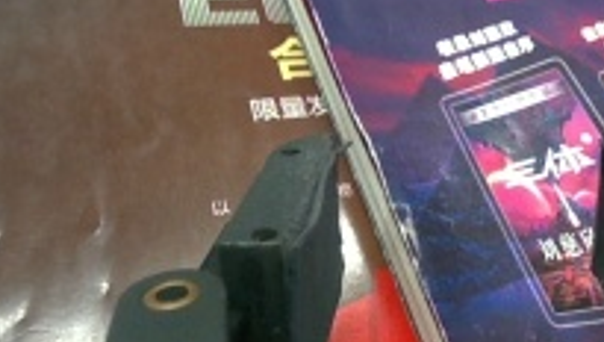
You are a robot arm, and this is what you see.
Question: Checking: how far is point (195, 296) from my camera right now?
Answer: roughly 7 cm

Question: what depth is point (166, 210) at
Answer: roughly 13 cm

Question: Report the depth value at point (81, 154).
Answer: roughly 14 cm

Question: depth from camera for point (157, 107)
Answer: roughly 14 cm

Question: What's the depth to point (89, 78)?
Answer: roughly 15 cm

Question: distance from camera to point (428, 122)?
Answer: roughly 14 cm

